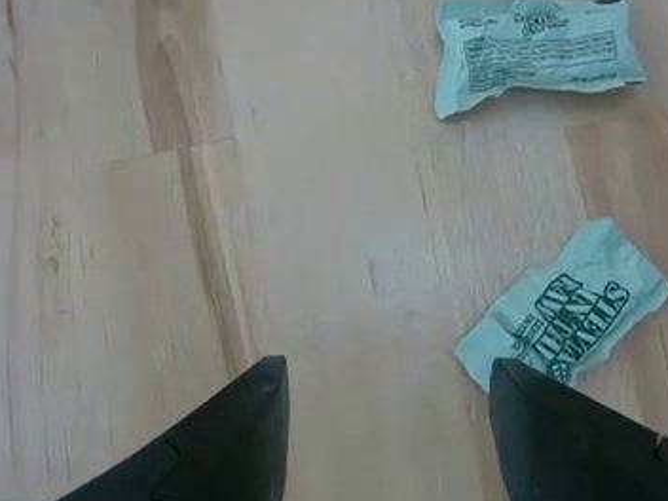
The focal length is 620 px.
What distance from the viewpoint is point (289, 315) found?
0.520 feet

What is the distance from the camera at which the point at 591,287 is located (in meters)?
0.154

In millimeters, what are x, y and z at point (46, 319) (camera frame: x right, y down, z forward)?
(-75, 18, 159)

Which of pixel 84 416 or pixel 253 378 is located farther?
pixel 84 416

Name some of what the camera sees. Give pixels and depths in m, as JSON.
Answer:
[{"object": "sachet", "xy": [566, 302], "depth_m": 0.153}]

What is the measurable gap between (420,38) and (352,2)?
0.022 m

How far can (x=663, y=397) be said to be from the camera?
153mm

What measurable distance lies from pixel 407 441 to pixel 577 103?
0.101m

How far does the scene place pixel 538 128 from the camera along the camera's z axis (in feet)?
0.547

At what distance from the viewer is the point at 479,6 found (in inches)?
6.69

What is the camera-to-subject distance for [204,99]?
0.170 meters

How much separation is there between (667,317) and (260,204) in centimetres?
11.0

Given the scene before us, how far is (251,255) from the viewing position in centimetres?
16.1

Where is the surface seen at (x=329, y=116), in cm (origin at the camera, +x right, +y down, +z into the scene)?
(-0.1, -3.6, 16.8)

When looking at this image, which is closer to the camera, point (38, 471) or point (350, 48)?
point (38, 471)

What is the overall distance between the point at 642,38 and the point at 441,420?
4.66 inches

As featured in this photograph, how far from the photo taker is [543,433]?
8.3 cm

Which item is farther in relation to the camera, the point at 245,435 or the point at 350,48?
the point at 350,48
